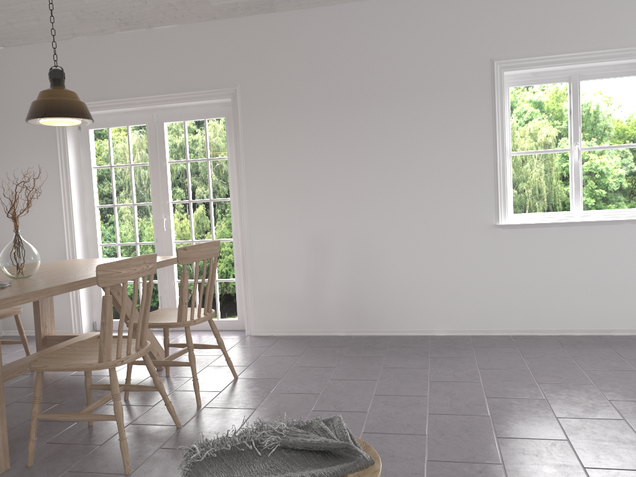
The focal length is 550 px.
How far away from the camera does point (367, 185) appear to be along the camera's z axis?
14.4 feet

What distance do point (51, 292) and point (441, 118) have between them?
2.97 meters

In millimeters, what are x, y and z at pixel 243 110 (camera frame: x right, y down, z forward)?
(-613, -1058, 4545)

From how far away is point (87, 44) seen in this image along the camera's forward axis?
4.79m

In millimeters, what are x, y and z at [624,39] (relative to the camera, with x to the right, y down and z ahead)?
(2184, -1419, 3925)

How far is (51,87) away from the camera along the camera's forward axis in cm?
355

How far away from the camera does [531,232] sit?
164 inches

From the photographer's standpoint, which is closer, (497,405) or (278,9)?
(497,405)

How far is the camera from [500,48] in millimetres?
4102

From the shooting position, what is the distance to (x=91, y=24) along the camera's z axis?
4668mm

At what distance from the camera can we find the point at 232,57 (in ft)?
14.9

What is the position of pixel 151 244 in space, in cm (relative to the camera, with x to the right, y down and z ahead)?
(-152, 5, 504)

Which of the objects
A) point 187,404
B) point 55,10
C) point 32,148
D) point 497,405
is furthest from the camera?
point 32,148

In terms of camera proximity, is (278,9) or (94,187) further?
(94,187)

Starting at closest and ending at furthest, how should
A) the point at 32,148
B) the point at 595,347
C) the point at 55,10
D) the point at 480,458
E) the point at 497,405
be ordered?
the point at 480,458, the point at 497,405, the point at 595,347, the point at 55,10, the point at 32,148

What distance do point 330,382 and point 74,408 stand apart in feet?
4.87

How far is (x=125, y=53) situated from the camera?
4728 millimetres

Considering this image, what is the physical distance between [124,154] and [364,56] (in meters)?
2.35

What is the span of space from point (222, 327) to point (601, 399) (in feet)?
10.3

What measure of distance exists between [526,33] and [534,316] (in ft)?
6.92

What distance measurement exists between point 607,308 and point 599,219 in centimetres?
67

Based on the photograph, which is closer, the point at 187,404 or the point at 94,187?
the point at 187,404

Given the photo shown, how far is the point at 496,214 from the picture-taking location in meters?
4.19
